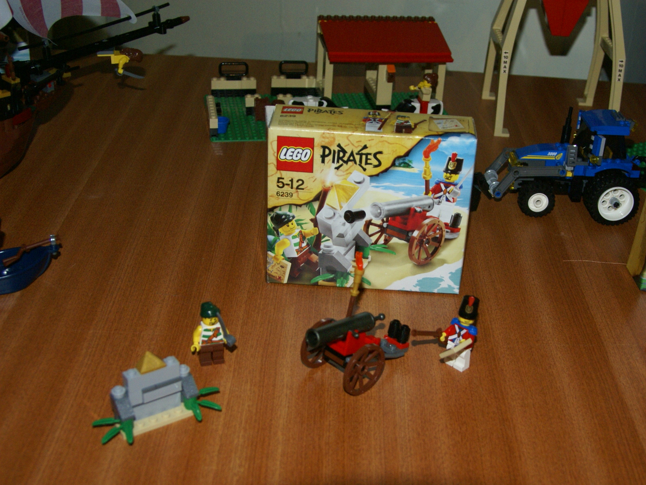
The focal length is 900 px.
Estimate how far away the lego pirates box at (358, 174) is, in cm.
65.2
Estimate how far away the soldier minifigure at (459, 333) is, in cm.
57.4
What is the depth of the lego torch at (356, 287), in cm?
57.4
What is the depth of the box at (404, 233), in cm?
65.2
